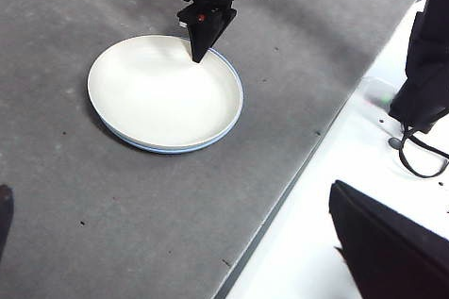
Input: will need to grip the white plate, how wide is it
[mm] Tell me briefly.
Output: Approximately 206 mm.
